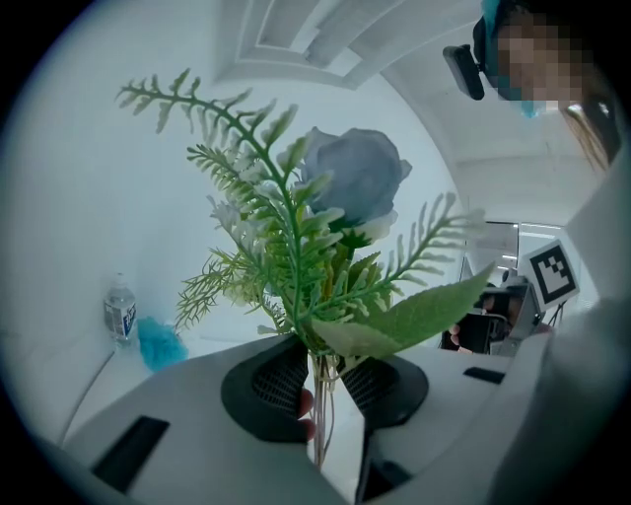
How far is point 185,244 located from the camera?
32.7 centimetres

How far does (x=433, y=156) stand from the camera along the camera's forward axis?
1022 millimetres

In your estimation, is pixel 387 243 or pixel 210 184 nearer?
pixel 210 184

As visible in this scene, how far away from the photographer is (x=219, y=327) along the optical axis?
39.1 centimetres

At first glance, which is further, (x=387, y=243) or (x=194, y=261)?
(x=387, y=243)

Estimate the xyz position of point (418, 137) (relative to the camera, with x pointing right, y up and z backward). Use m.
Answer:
(0.808, 0.938, -0.868)

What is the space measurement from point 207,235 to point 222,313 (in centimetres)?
23.7

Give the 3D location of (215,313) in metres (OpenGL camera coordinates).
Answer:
(-0.310, -0.178, -0.384)

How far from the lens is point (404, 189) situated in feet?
2.561

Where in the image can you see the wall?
(79, 197)

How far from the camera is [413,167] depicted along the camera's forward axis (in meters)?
0.826

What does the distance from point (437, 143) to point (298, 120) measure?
1.657 metres

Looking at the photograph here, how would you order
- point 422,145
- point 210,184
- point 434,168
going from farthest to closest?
point 434,168, point 422,145, point 210,184

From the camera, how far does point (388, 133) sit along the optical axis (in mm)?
678

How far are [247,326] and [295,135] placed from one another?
67.4 centimetres

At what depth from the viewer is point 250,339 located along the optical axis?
44.3 cm

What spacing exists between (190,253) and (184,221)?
0.091m

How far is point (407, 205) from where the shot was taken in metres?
0.809
